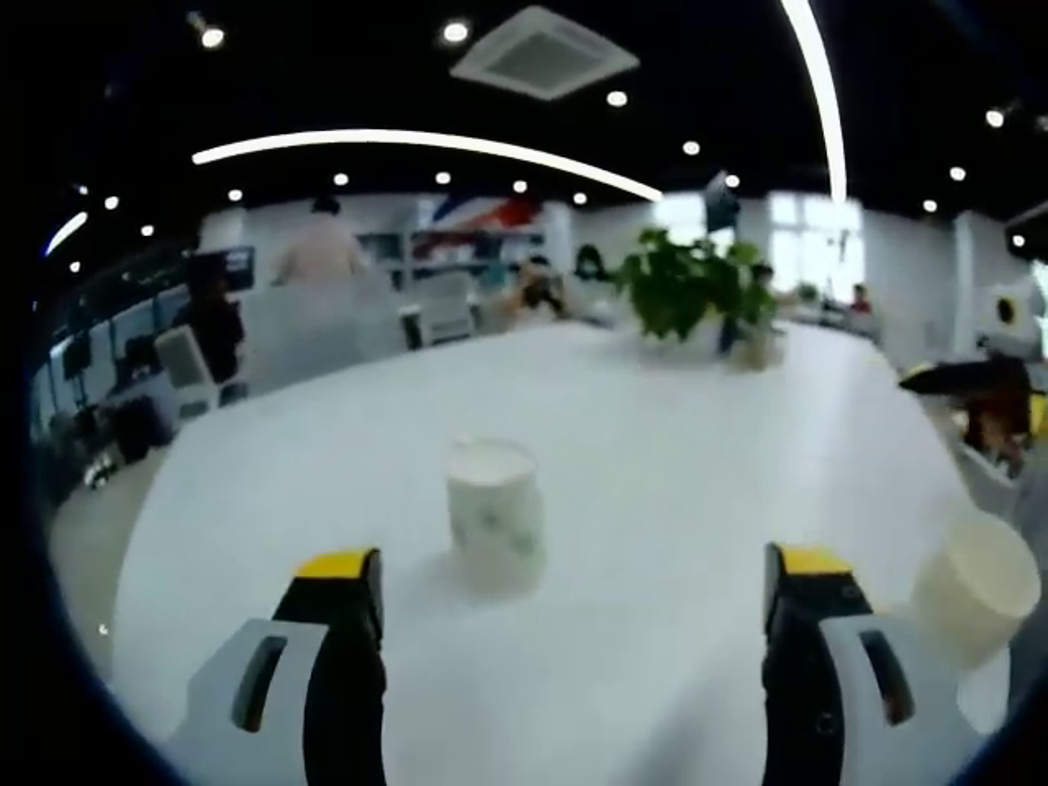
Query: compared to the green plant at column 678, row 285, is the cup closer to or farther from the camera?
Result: closer
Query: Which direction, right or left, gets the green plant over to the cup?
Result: left
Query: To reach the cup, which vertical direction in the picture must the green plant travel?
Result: down
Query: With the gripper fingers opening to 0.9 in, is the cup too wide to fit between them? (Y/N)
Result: Y
